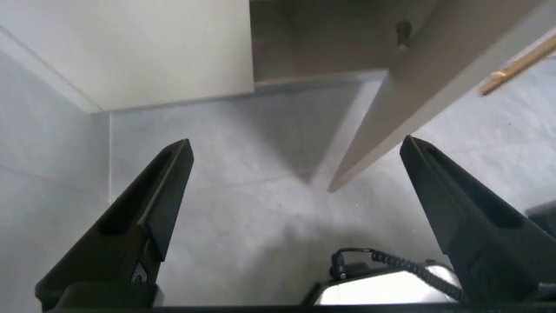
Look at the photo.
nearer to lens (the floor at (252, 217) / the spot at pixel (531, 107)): the floor at (252, 217)
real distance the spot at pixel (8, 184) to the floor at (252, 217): 496mm
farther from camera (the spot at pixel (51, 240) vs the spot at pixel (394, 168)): the spot at pixel (394, 168)
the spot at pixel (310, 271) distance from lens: 732mm
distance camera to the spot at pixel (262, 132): 827mm
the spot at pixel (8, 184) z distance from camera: 460mm
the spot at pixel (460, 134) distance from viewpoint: 871mm
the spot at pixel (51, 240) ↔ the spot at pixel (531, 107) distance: 1330mm
